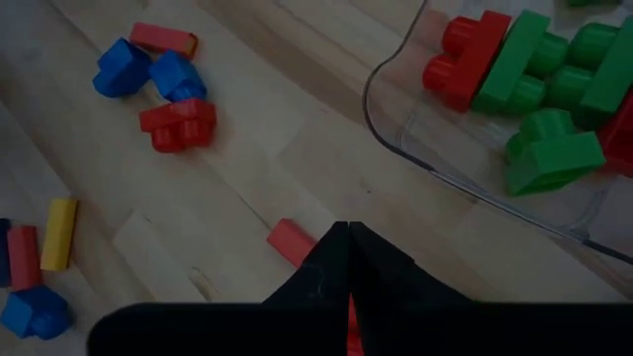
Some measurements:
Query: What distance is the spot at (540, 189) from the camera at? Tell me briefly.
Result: Roughly 21.5 cm.
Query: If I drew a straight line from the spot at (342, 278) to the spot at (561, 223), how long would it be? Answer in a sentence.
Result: The distance is about 23.0 cm.
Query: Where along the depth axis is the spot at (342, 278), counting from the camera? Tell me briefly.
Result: Approximately 6.8 cm.
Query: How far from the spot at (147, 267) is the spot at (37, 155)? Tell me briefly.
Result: Best guess: 21.3 cm.
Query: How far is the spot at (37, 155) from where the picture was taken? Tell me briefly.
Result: Estimated at 38.1 cm.
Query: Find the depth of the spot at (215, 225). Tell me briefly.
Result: Somewhere near 30.2 cm.
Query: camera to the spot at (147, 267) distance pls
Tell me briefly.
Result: Roughly 31.7 cm from the viewpoint.
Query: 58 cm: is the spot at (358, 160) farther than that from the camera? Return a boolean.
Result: false
